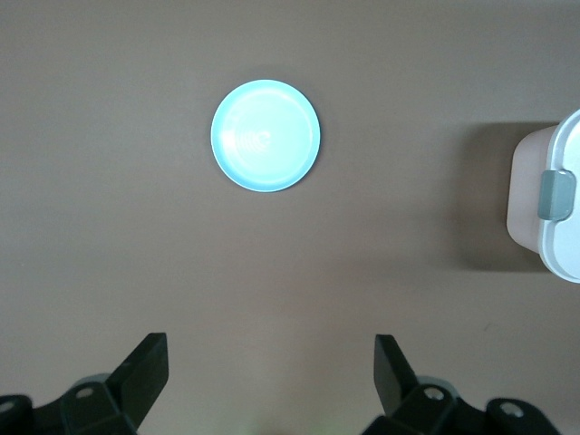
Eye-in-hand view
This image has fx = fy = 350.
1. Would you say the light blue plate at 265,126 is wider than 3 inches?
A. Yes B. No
A. Yes
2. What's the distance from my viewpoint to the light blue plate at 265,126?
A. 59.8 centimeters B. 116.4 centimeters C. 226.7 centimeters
A. 59.8 centimeters
